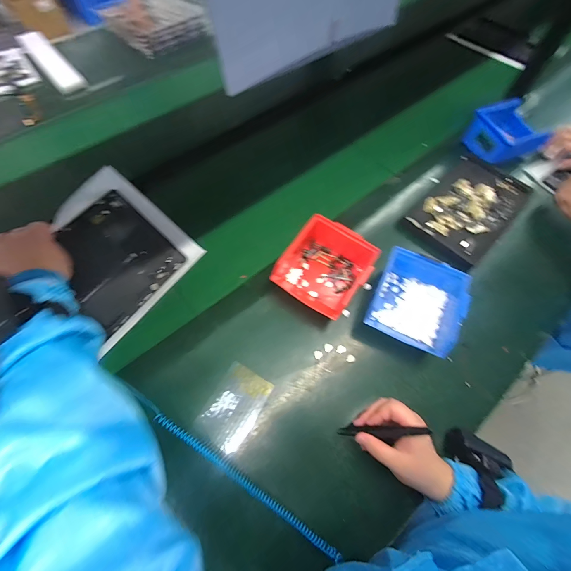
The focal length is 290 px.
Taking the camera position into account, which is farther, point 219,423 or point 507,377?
point 507,377

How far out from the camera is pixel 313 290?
0.485 m

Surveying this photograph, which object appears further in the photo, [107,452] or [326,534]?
[326,534]

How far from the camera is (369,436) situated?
0.342 metres

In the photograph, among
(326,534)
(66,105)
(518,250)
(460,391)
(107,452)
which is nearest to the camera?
(107,452)

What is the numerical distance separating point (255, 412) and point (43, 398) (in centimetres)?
24.5

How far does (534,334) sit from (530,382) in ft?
2.604

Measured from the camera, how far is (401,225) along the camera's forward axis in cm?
54.4

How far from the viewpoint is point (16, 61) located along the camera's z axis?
2.586 feet

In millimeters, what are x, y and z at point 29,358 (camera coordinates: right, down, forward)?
(-225, 64, 252)

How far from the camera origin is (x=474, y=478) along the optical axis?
13.13 inches

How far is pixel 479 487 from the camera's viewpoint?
0.327m

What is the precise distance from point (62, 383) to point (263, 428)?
24.9 centimetres

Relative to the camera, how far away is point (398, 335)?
17.53 inches

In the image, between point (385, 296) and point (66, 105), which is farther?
point (66, 105)

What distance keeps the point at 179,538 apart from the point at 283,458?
0.680ft

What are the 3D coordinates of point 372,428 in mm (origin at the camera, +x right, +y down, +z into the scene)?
(105, 174, 349)

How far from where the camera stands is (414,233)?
1.747 ft

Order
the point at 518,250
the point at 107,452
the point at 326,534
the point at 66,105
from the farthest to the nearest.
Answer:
1. the point at 66,105
2. the point at 518,250
3. the point at 326,534
4. the point at 107,452

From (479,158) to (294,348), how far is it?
22.08 inches

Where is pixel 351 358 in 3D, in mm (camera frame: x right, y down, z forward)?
(101, 111, 438)

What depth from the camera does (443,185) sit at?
22.84 inches

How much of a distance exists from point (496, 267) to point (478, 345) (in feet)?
0.509
